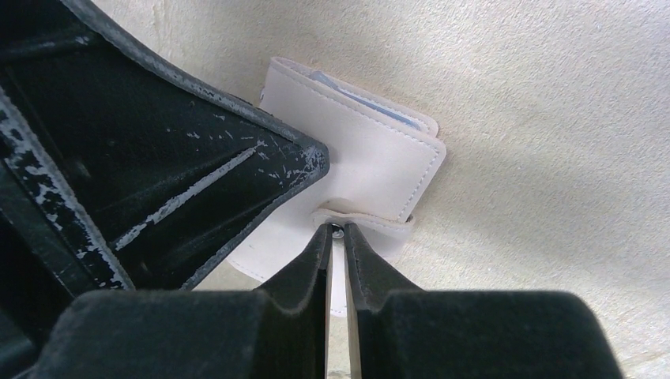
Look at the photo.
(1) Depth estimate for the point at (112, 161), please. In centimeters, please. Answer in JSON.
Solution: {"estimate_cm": 7.8}
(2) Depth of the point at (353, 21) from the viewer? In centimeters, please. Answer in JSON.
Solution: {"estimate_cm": 13.3}
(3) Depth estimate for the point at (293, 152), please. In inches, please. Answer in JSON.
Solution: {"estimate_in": 4.6}
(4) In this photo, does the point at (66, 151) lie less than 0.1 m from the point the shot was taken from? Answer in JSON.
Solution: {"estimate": true}
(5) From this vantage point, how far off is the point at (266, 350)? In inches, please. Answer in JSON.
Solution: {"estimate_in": 1.5}
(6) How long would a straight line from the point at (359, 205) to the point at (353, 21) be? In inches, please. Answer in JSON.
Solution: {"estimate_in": 2.9}
